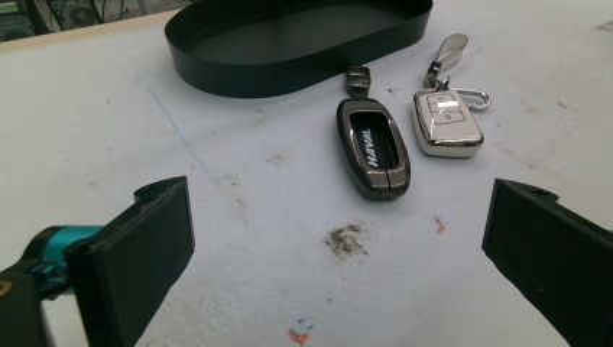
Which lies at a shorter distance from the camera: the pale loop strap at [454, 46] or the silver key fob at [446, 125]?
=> The silver key fob.
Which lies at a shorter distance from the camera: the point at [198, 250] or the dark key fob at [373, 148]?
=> The point at [198, 250].
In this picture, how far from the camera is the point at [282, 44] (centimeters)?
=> 32.1 cm.
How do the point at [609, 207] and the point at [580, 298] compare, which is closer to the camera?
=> The point at [580, 298].
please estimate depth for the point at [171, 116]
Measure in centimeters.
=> 23.7 cm.
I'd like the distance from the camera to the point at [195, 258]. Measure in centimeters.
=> 15.7 cm.
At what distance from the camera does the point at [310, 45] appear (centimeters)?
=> 32.1 cm.
